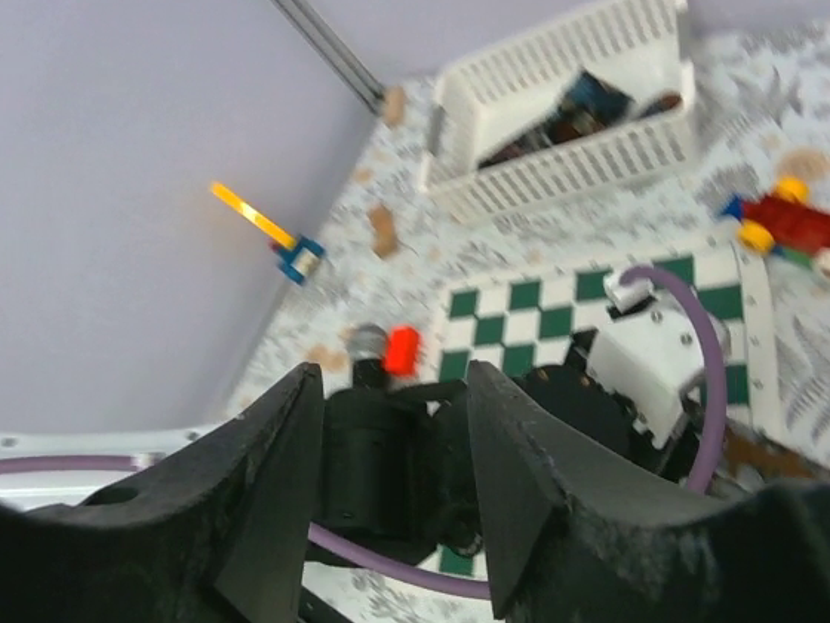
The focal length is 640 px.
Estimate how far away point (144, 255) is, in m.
0.855
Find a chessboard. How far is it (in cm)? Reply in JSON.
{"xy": [510, 313], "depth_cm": 66.6}
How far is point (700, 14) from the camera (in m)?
0.689
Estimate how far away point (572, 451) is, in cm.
9.0
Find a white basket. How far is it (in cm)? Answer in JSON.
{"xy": [620, 39], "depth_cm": 72.6}
